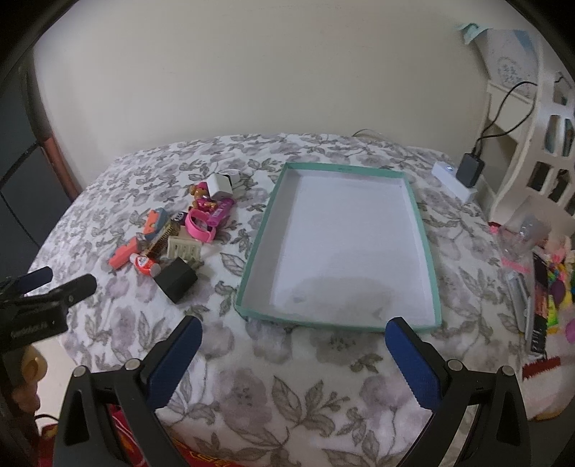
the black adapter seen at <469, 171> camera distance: 316 mm
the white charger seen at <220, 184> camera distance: 365 mm
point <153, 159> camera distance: 586 mm
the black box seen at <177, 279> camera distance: 259 mm
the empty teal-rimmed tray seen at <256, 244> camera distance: 301 mm
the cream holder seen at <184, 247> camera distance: 290 mm
